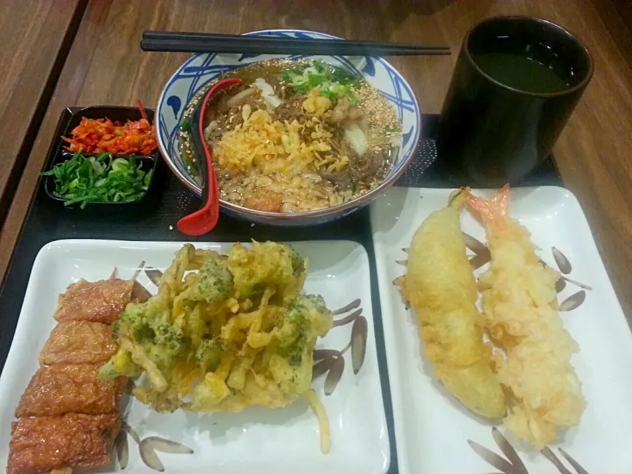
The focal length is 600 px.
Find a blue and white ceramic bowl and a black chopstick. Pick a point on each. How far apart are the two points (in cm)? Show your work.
Blue and white ceramic bowl: at (233, 61), depth ≈ 43.9 cm
Black chopstick: at (277, 44), depth ≈ 41.4 cm
Difference in the image plane ≈ 3.4 cm
Depth difference = 43.9 − 41.4 = 2.5 cm
Distance = √(difference in the image plane² + depth difference²) = √(3.4² + 2.5²) = 4.2 cm
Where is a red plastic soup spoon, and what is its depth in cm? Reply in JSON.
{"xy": [205, 170], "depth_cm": 37.4}
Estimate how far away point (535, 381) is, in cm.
33.5
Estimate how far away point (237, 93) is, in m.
0.434
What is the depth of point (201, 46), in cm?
40.3
